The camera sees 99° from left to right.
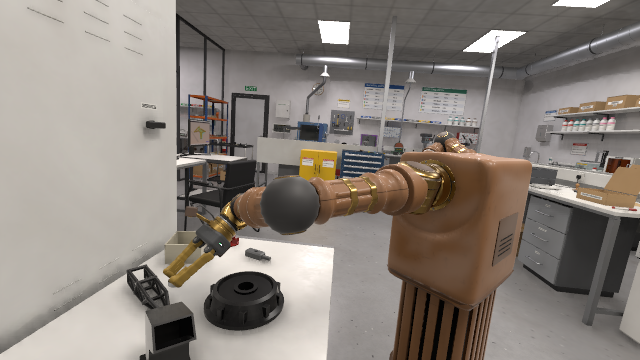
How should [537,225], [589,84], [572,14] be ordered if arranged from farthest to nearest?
[589,84], [572,14], [537,225]

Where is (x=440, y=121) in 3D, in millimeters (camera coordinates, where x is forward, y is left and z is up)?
(7050, -3108, 1509)

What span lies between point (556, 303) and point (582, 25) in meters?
4.531

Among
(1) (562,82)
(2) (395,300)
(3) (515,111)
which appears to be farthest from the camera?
(3) (515,111)

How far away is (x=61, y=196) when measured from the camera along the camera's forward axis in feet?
2.061

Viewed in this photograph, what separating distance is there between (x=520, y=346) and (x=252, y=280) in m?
1.890

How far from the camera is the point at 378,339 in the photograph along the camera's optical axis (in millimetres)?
1666

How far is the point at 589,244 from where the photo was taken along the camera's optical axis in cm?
231.6

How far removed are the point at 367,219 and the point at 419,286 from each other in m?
3.440

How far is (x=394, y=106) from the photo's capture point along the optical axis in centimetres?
706.9

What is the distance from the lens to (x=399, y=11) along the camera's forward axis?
430.0cm

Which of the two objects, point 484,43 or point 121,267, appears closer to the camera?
point 121,267

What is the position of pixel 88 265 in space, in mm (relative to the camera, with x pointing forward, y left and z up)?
(715, 606, -224)

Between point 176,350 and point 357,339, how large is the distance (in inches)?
56.71

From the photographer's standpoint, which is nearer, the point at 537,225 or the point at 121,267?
the point at 121,267

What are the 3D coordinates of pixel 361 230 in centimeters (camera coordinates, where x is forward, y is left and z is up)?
(359.7, -54.6, -66.4)

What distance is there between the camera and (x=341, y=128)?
7255mm

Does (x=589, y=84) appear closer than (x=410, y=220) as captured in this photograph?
No

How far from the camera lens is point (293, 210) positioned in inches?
15.27

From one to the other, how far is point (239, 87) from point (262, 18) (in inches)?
102.56

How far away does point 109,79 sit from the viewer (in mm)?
726

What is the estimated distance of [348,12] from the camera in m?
4.480

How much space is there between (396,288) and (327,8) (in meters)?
4.268
